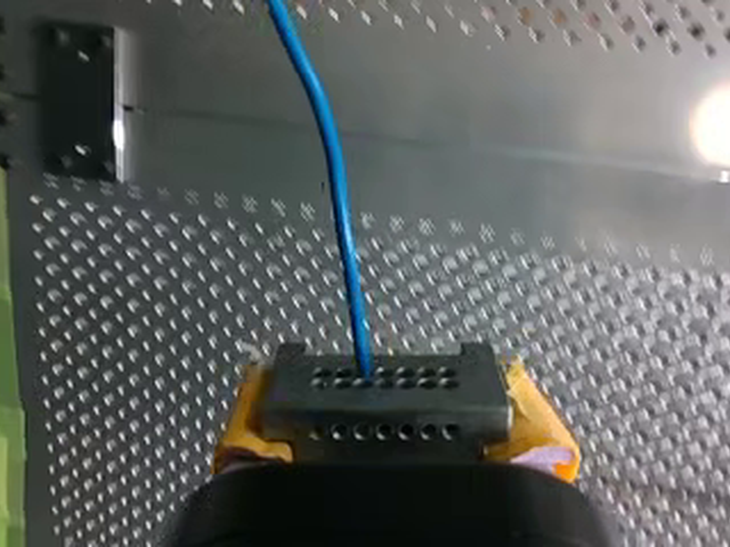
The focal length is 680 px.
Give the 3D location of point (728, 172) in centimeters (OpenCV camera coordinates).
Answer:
(22.2, -6.2, 42.0)

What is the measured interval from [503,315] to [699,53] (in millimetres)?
196

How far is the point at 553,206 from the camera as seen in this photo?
0.44 meters

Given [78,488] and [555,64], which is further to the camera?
[78,488]

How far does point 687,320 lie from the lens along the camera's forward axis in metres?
0.45

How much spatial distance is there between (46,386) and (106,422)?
0.172 ft

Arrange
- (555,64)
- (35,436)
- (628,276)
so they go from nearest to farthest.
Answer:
1. (555,64)
2. (628,276)
3. (35,436)

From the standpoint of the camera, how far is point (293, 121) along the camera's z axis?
446mm

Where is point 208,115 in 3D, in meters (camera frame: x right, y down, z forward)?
(-0.102, -0.103, 0.452)

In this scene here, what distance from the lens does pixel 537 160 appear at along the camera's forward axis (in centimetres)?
43.3

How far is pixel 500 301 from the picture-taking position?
0.46m

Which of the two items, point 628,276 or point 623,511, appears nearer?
point 628,276

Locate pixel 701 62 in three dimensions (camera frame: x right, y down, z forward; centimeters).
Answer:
(19.6, -12.3, 40.4)

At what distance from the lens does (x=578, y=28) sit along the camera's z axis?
408 mm

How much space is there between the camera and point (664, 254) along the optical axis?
0.44 meters

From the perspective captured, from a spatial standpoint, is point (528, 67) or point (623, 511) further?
point (623, 511)

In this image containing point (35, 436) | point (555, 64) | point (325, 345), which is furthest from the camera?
point (35, 436)

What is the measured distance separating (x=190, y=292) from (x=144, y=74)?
0.15 meters

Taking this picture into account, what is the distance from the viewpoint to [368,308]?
18.77 inches

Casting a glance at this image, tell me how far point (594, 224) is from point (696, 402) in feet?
0.48

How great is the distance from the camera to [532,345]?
1.538 ft

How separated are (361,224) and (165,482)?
265 millimetres

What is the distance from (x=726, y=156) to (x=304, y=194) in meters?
0.26
